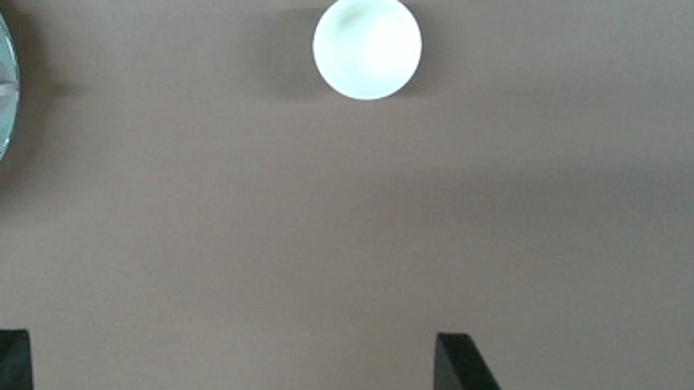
The distance separating the cup at (366, 37) from the fingertips is 38.6cm.
